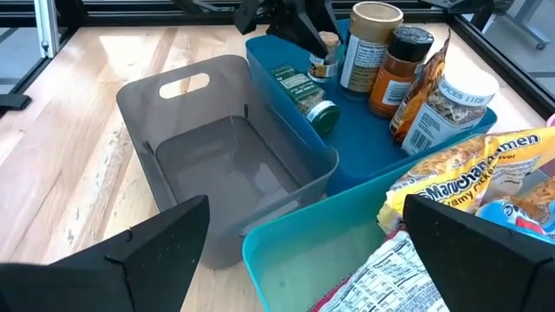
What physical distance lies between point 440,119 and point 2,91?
54.5cm

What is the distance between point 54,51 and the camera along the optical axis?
0.453m

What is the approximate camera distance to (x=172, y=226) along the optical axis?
0.078 meters

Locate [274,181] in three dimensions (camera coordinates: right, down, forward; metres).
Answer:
(-0.005, 0.026, 0.301)

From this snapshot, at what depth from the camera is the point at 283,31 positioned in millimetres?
346

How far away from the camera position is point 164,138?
33.0 centimetres

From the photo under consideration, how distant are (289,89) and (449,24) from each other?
439 mm

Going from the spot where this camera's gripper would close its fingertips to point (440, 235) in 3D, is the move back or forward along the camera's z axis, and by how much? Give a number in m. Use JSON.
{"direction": "back", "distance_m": 0.024}

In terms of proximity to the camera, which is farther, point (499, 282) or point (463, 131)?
point (463, 131)

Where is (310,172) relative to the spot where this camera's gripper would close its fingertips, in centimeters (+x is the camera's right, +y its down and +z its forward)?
(2.0, -0.2, 17.3)

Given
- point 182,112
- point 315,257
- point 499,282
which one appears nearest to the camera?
point 499,282

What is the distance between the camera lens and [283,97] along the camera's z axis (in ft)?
0.942

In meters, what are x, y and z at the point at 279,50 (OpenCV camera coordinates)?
(0.000, -0.147, 0.389)

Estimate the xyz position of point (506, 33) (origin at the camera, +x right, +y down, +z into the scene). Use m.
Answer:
(1.865, -1.017, 2.292)

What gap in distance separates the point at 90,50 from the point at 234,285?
46.2cm

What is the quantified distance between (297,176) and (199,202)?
20.8 centimetres

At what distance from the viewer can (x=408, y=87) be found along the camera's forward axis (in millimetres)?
326

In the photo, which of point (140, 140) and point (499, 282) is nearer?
point (499, 282)

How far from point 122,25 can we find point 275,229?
52.4cm

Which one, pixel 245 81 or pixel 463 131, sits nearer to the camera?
pixel 463 131

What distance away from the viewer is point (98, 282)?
52 millimetres

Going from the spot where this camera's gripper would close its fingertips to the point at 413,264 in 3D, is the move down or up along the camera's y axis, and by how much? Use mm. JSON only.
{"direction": "down", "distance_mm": 53}

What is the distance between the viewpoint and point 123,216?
0.270 m

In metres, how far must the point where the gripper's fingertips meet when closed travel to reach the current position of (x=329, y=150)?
0.131

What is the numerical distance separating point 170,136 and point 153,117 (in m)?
0.035

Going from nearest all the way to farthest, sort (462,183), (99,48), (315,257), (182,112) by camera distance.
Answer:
(462,183)
(315,257)
(182,112)
(99,48)

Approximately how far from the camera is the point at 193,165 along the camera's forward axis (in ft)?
1.025
